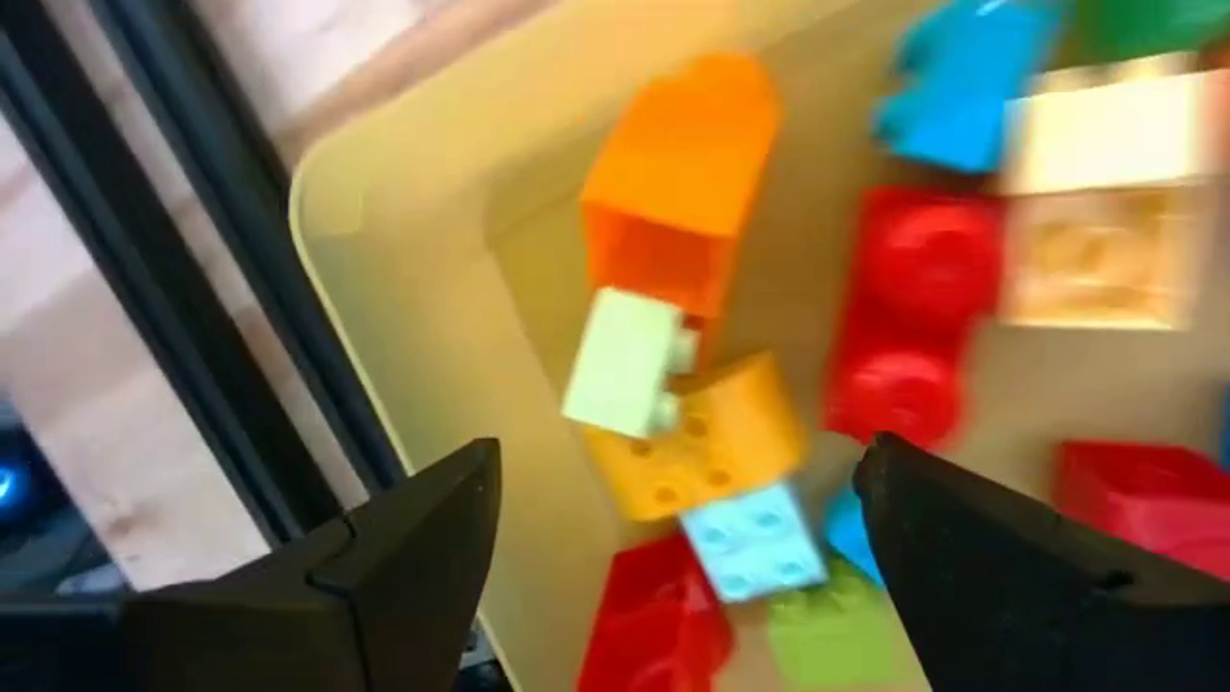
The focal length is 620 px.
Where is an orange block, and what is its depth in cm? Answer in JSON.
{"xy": [667, 195], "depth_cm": 12.5}
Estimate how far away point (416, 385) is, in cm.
21.7
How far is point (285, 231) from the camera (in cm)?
20.9
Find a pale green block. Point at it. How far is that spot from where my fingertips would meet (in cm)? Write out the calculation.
Where the fingertips would meet: at (677, 460), depth: about 11.0 cm
Pale green block: at (639, 345), depth: about 14.5 cm
Ahead = object depth - fingertip depth = 14.5 - 11.0 = 3.5 cm
Right of the fingertips: about -0.6 cm
Down from the fingertips: about -2.1 cm
Straight-line distance = sqrt(ahead^2 + right^2 + down^2) = sqrt(3.5^2 + (-0.6)^2 + (-2.1)^2) = 4.1 cm
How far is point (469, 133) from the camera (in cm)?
18.8
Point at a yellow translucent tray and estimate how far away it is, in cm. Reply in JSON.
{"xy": [433, 204], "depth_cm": 19.7}
